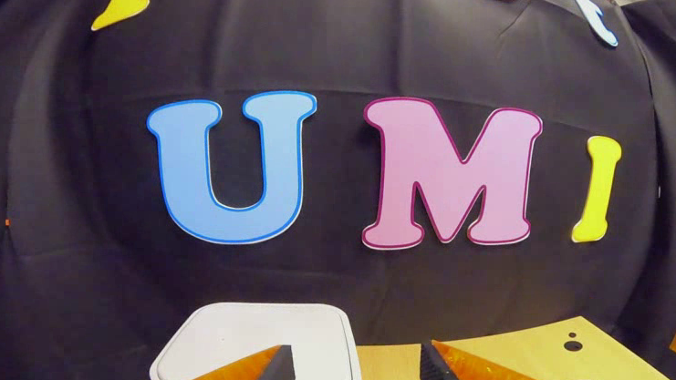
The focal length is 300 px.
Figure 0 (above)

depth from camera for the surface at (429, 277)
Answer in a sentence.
The estimated depth of the surface at (429, 277) from the camera is 0.564 m.

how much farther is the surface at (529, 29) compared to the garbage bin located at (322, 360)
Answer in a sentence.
The range offset of the surface at (529, 29) beyond the garbage bin located at (322, 360) is 0.222 m.

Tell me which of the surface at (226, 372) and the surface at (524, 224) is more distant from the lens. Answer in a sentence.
Comparing the surface at (524, 224) and the surface at (226, 372), the more distant object is the surface at (524, 224).

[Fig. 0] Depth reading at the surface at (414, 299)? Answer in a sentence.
From where the picture was taken, the surface at (414, 299) is about 0.578 m away.

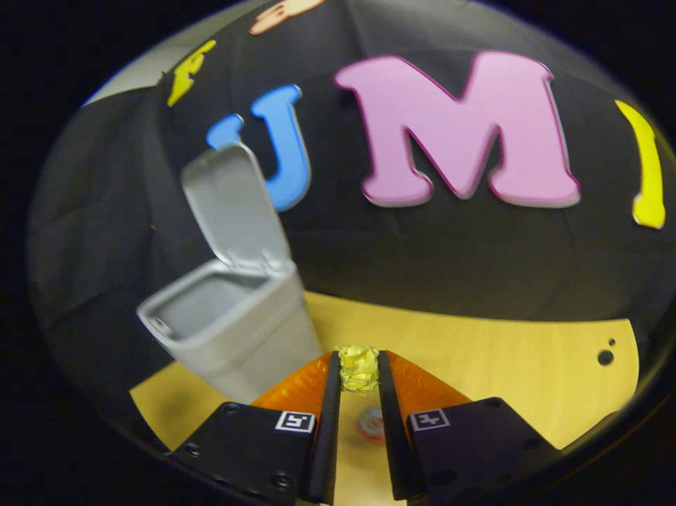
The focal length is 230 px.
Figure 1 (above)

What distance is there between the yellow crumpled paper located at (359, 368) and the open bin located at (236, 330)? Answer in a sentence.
A straight line from the yellow crumpled paper located at (359, 368) to the open bin located at (236, 330) would be 0.129 m long.

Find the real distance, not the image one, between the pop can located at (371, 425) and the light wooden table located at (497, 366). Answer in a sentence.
The segment joining the pop can located at (371, 425) and the light wooden table located at (497, 366) has a length of 0.272 m.

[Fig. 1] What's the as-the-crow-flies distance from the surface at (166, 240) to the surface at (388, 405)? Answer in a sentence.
From the surface at (166, 240) to the surface at (388, 405) it is 0.924 m.

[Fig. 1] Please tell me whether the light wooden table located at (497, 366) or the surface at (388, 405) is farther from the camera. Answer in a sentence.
Comparing the light wooden table located at (497, 366) with the surface at (388, 405), the object at greater depth is the light wooden table located at (497, 366).

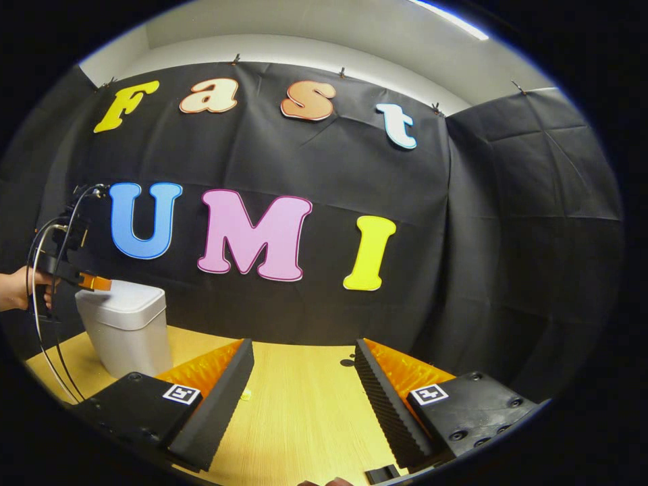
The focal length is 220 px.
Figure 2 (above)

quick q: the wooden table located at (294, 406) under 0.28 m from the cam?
nope

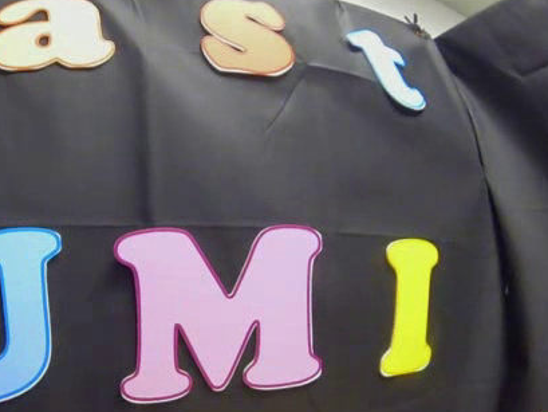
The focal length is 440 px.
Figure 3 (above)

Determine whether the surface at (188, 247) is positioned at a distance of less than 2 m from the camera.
yep

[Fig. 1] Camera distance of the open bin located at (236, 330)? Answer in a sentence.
The distance from the camera to the open bin located at (236, 330) is 0.184 m.

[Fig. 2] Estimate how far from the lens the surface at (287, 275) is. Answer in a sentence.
The surface at (287, 275) appears at a camera distance of 0.725 m.

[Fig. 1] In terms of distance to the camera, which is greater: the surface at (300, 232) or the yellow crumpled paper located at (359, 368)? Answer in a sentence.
As for the surface at (300, 232) and the yellow crumpled paper located at (359, 368), the farther away is the surface at (300, 232).

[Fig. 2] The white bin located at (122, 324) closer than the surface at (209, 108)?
yep

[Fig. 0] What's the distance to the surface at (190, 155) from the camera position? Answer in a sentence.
Measured from the camera, the surface at (190, 155) is 0.498 m away.

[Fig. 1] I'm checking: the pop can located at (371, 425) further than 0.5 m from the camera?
nope

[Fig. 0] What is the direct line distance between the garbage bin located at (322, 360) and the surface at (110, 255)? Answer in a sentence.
The 3D distance between the garbage bin located at (322, 360) and the surface at (110, 255) comes to 0.602 m.

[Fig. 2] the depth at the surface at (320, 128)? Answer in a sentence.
The distance from the camera to the surface at (320, 128) is 0.723 m.

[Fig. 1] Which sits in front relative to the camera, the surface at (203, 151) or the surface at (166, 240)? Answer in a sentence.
In the depth comparison of the surface at (203, 151) and the surface at (166, 240), the closer one is the surface at (203, 151).

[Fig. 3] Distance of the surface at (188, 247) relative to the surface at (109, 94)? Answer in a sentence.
The 3D distance between the surface at (109, 94) and the surface at (188, 247) comes to 0.330 m.

